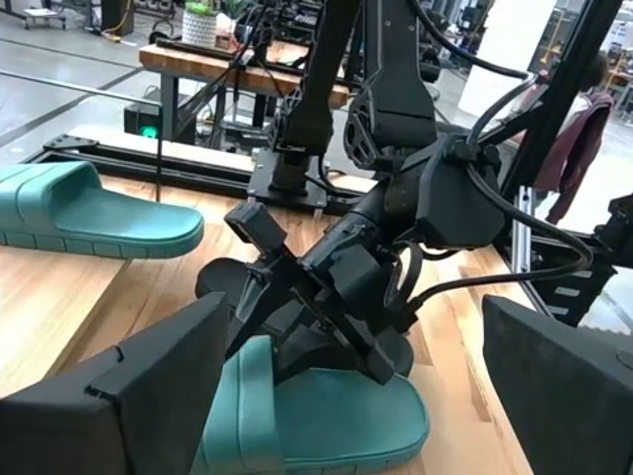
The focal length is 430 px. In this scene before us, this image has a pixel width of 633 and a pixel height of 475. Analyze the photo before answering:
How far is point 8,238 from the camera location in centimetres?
40.5

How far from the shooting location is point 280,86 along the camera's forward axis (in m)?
1.612

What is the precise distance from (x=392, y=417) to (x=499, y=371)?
0.902 ft

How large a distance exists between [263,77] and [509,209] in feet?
4.916

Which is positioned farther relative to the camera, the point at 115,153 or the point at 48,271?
the point at 115,153

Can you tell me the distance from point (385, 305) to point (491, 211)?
0.100 metres

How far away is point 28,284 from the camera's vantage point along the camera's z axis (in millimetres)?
373

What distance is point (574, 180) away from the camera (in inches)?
96.25

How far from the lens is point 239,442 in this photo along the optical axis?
0.286m

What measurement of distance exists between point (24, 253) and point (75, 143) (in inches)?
13.99

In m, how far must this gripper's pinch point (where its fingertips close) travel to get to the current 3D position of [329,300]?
0.203

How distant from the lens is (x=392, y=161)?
34.5cm

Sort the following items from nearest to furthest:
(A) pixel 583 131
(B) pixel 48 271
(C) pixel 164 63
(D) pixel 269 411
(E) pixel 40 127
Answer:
(D) pixel 269 411, (B) pixel 48 271, (C) pixel 164 63, (A) pixel 583 131, (E) pixel 40 127

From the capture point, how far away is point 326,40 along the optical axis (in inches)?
22.50

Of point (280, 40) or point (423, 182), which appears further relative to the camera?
point (280, 40)

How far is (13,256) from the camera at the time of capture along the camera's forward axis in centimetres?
39.9

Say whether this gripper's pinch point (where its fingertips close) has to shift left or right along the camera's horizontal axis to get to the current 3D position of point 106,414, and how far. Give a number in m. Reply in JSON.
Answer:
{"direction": "left", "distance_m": 0.039}

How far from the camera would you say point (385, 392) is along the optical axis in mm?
364

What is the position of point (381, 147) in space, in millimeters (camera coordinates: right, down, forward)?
(54, -75, 354)

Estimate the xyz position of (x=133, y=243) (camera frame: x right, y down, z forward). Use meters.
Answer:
(-0.174, 0.006, 0.410)

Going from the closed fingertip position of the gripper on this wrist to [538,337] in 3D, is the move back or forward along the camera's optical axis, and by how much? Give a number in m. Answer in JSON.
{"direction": "back", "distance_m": 0.028}

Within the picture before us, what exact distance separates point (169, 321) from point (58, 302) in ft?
1.103

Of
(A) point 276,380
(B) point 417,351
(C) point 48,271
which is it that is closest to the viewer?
(A) point 276,380

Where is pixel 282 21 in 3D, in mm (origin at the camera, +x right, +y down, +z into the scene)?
(-120, -780, 1547)

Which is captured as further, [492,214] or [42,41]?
[42,41]

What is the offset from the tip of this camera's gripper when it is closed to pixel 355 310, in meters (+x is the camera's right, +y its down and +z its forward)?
(0.016, 0.031, 0.189)

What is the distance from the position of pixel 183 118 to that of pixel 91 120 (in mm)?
1572
